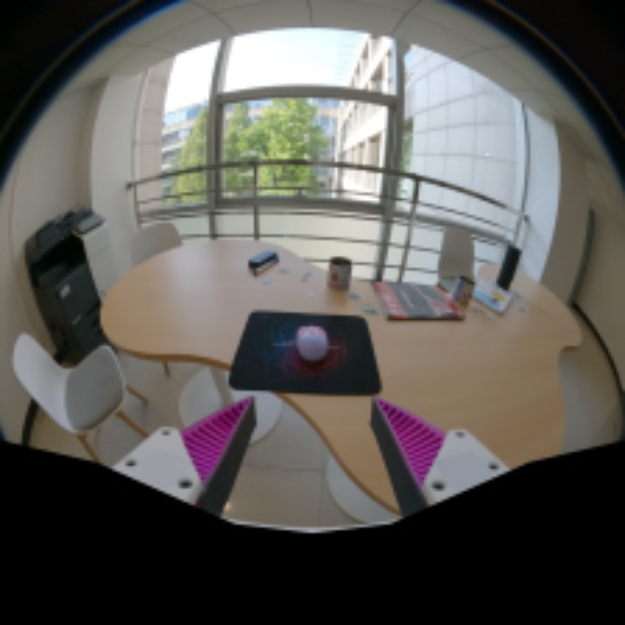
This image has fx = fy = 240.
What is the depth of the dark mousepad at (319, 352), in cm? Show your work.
Actual span ≈ 29.2 cm
Edges: (238, 352), (372, 352)
Span in the image = 372 - 238 = 134 px
Depth = focal length · actual span / span in the image = 240 · 29.2 / 134 = 52.3 cm
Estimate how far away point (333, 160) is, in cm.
165.9
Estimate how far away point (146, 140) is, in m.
1.50
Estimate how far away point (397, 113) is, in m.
1.36
